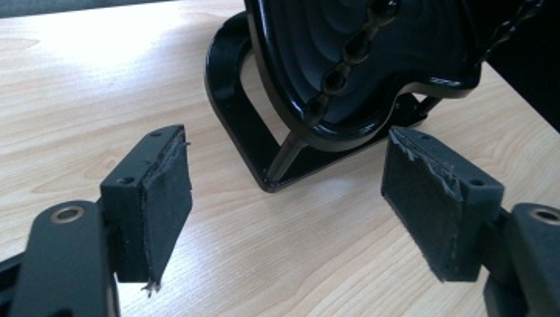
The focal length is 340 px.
the black stand @ 291,59 depth estimate:
25.7cm
point 175,34 camera distance:
40.1cm
d(the black stand @ 291,59, point 471,297):
30.1cm
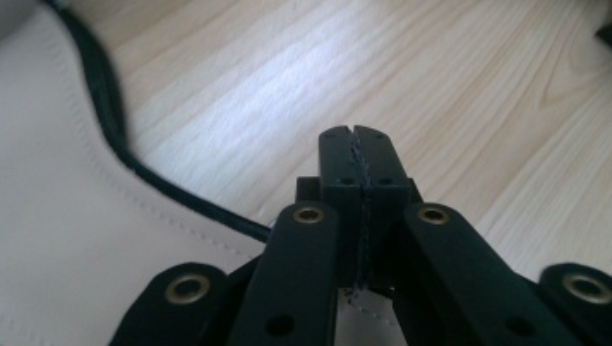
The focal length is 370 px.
the pale insole @ 40,216 depth estimate:
11.8cm
point 18,221 camera distance:
11.6cm
d(the pale insole @ 40,216, point 364,100):
11.8cm
